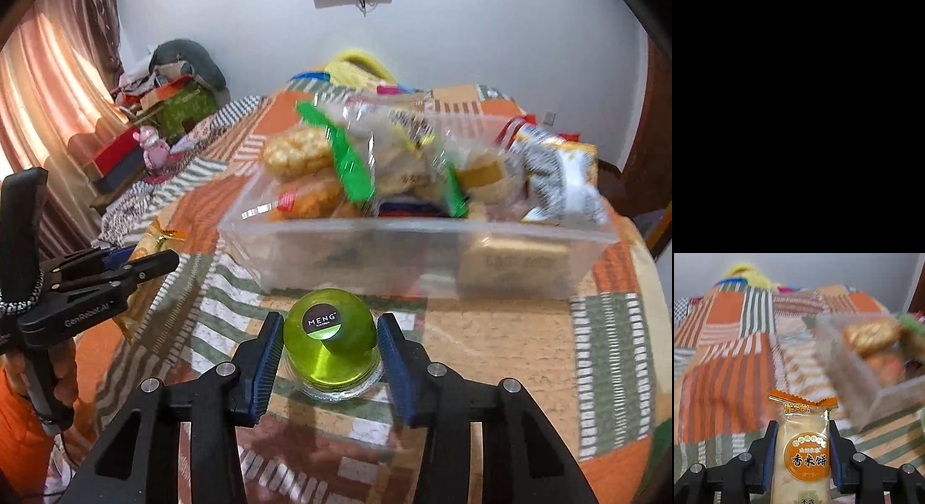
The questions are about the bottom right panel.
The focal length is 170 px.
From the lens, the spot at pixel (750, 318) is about 18.5 in away.
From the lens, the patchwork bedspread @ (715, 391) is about 8.8 in away.
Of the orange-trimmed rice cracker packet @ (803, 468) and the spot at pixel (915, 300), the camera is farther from the spot at pixel (915, 300).
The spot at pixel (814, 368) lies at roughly 10.1 in from the camera.
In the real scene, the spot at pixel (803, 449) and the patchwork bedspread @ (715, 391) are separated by 7.4 in, point to point.
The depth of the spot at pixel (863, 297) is 23.7 in.
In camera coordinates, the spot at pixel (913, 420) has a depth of 7.2 in.
